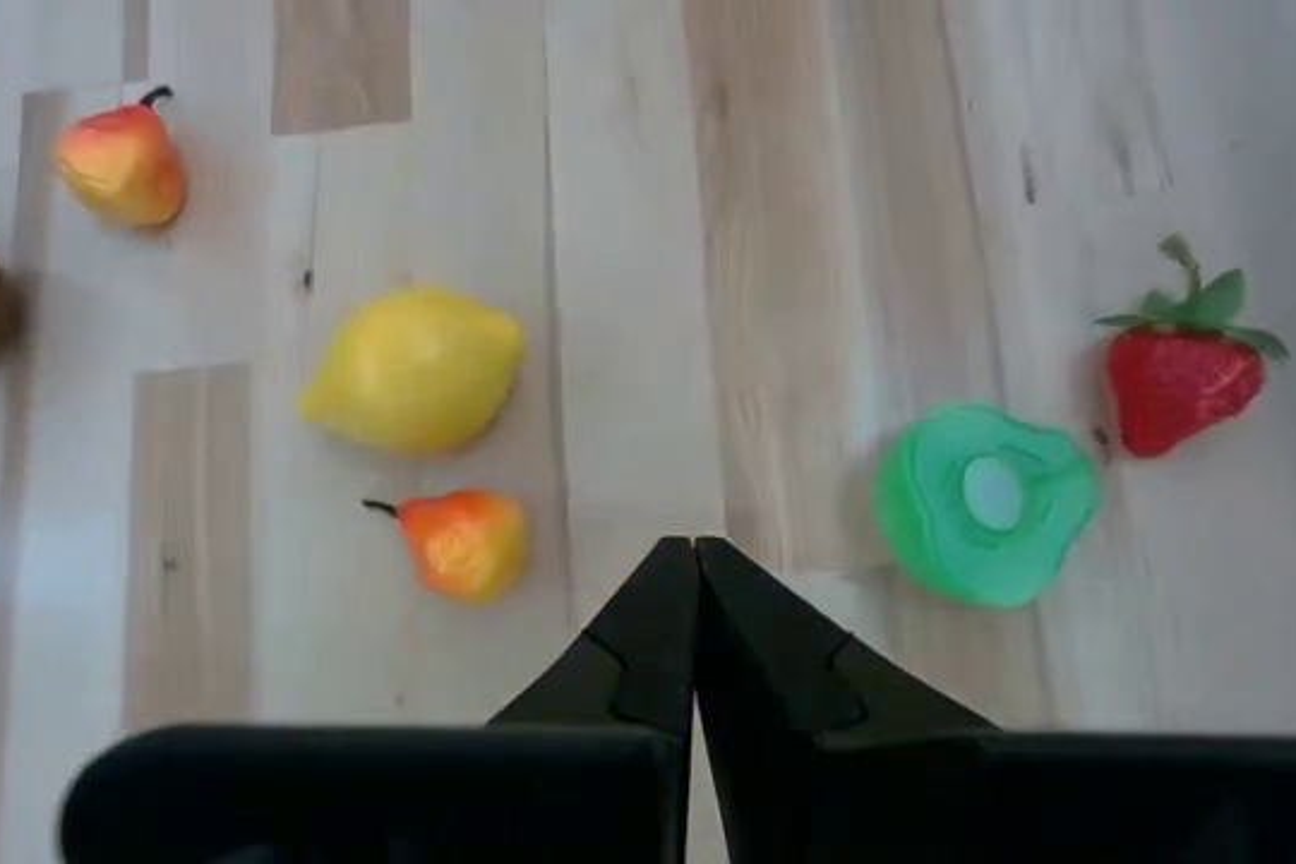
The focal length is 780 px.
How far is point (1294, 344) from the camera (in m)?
0.207
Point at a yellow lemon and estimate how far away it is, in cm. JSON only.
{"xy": [416, 373], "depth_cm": 19.4}
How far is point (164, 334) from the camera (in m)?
0.240
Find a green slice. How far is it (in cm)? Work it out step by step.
Location: (982, 500)
Edge pixels: (879, 470), (1074, 538)
Size in the image = sqrt((1074 - 879)^2 + (538 - 470)^2) = 207 px
True size: about 5.2 cm
Depth = focal length * true size / size in the image = 780 * 5.2 / 207 = 19.6 cm
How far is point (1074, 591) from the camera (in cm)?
20.2
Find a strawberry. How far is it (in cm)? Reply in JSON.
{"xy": [1184, 382], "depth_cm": 18.4}
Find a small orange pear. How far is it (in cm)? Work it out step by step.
Location: (462, 541)
Edge pixels: (445, 493), (445, 594)
Size in the image = 594 - 493 = 101 px
True size: about 2.5 cm
Depth = focal length * true size / size in the image = 780 * 2.5 / 101 = 19.3 cm
